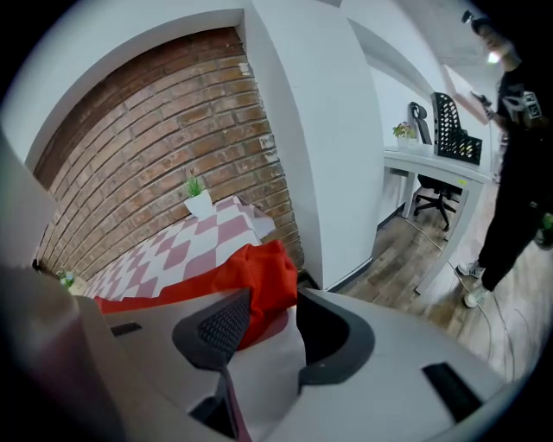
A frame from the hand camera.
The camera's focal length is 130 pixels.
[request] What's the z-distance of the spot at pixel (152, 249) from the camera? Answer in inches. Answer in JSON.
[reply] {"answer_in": 12.6}
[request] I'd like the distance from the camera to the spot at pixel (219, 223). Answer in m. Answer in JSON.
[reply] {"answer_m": 0.309}
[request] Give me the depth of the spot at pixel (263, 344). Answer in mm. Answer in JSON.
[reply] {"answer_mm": 98}
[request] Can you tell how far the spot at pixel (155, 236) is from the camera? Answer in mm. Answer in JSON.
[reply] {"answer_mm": 415}
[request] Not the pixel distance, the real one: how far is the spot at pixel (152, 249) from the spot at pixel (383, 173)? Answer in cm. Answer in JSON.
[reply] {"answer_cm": 94.7}
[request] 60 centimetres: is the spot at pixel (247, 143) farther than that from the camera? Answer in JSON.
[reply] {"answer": false}
